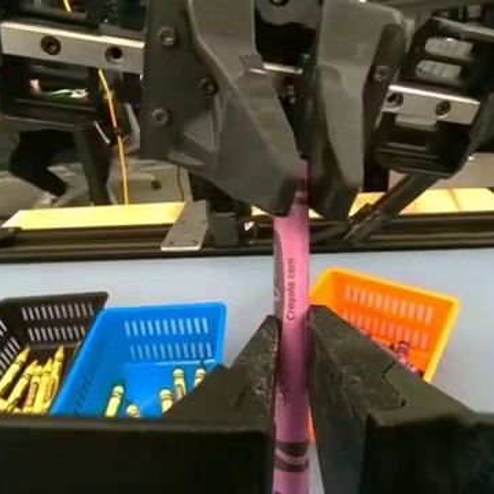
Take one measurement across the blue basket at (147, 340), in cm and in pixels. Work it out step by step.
Actual size ≈ 8.1 cm
Opposite edges: (138, 308), (138, 405)
Size in pixels = 405 − 308 = 97 px
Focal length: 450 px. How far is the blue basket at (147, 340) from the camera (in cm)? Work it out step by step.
Depth = focal length × actual size / size in pixels = 450 × 8.1 / 97 = 37.6 cm
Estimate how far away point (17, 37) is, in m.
0.138
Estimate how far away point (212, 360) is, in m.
0.393
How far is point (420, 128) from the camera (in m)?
0.183
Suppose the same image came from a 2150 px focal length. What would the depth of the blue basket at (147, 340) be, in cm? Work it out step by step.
Depth = focal length × actual size / size in pixels = 2150 × 8.1 / 97 = 179.5 cm
